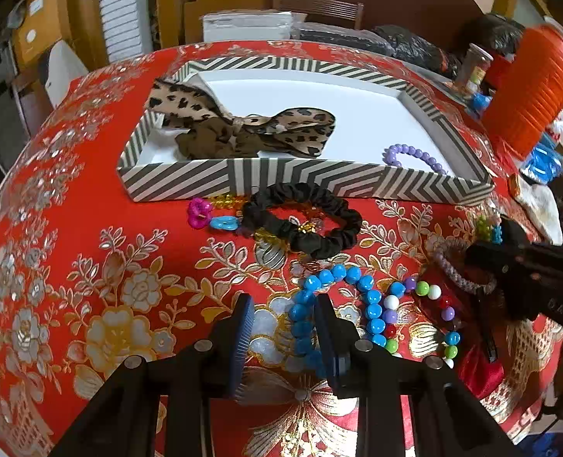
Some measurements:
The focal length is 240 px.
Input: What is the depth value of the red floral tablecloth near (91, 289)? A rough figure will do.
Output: Looks like 12 centimeters.
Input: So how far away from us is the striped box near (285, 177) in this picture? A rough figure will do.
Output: Estimated at 15 centimeters.
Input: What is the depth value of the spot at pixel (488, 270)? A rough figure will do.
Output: About 12 centimeters from the camera.
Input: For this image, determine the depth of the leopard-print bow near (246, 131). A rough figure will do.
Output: Looks like 17 centimeters.
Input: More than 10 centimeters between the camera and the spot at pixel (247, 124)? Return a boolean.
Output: True
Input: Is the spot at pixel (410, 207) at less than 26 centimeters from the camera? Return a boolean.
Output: True
